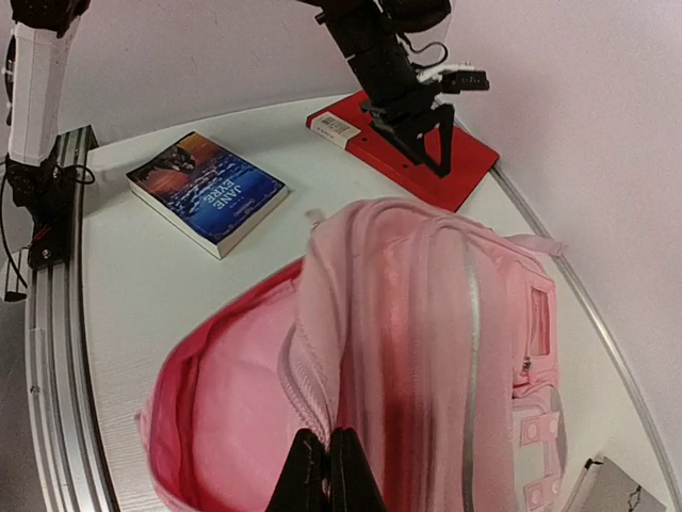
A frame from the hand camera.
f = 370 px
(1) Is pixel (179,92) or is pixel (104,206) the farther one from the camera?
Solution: Pixel (179,92).
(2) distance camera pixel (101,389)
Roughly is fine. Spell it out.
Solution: Thirty-six centimetres.
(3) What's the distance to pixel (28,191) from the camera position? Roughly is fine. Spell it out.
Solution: Thirty-eight centimetres.
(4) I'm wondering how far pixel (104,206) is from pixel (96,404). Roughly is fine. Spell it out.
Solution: Thirty-one centimetres.
